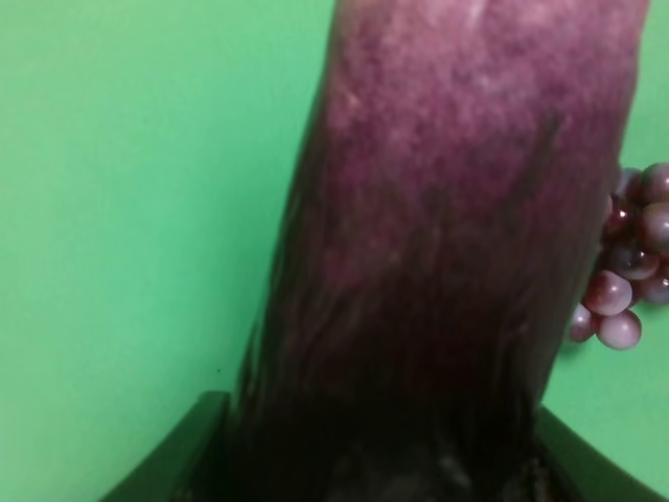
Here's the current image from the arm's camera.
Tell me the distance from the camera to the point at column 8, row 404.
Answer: 11.8 in
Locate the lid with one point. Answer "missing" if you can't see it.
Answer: missing
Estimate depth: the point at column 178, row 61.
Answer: 10.8 in
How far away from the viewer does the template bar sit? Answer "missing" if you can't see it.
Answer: missing
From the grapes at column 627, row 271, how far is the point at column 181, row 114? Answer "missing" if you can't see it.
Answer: 7.9 in
